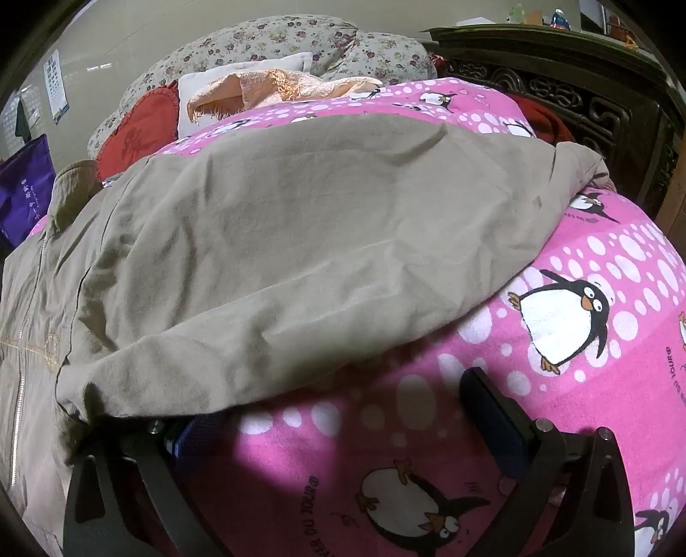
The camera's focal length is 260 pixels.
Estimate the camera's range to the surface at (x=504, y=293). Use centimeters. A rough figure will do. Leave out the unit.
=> 10
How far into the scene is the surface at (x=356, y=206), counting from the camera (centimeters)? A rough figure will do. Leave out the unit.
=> 12
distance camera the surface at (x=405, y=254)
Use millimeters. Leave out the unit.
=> 108
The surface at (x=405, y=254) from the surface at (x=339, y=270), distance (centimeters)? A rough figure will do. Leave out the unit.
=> 3
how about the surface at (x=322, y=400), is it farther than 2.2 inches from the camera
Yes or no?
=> yes
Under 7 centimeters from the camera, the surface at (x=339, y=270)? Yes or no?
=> no
